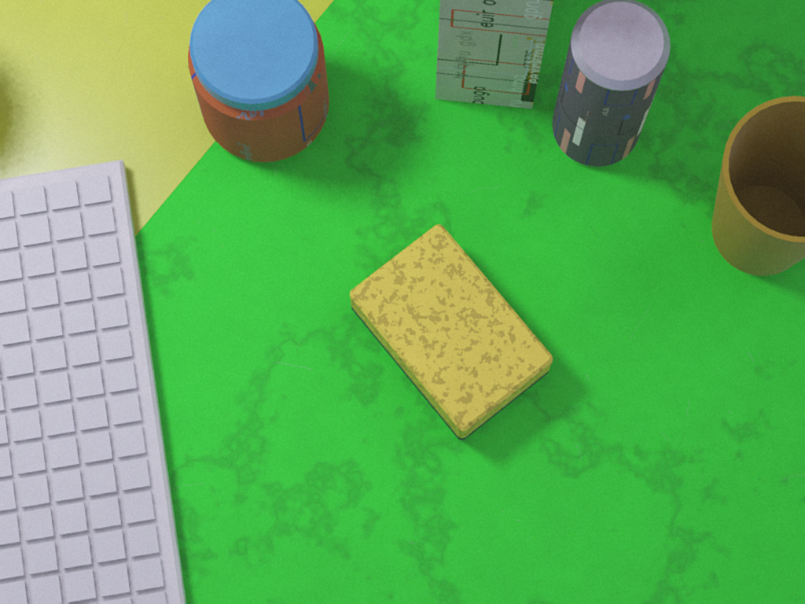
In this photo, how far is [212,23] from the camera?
3.326 feet

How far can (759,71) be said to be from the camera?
3.647ft

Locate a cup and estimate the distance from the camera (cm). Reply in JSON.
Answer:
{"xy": [763, 189], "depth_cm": 108.8}

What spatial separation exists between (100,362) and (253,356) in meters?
0.088

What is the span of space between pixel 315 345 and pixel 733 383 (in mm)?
244

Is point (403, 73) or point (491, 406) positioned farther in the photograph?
point (403, 73)

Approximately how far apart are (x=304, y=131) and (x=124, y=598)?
0.939ft

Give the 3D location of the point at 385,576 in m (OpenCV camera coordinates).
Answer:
(-0.010, 0.155, 1.035)

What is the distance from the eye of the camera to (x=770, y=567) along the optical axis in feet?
3.399

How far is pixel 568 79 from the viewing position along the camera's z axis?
1003 mm

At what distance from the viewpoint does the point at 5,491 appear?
102.9 cm

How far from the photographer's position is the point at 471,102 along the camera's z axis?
110.5 centimetres

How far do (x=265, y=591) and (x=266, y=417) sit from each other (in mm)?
100

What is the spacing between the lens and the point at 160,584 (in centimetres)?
101.6

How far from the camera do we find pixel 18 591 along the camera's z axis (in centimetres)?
101.5

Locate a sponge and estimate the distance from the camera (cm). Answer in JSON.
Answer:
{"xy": [450, 332], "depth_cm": 103.7}

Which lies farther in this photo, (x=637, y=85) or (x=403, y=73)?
(x=403, y=73)

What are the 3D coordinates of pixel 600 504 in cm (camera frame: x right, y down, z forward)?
(11.3, 11.6, 104.5)

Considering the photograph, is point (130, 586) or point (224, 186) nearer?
point (130, 586)
